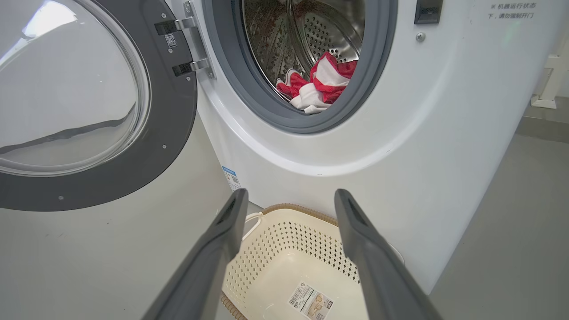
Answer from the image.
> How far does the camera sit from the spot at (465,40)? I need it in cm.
18.1 centimeters
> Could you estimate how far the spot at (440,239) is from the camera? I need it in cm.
30.8 centimeters
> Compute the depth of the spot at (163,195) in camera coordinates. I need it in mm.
820 millimeters
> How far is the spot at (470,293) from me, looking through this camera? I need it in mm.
400 millimeters
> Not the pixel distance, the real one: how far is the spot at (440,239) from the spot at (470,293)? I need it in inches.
8.4 inches
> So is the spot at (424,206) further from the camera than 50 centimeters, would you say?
nope
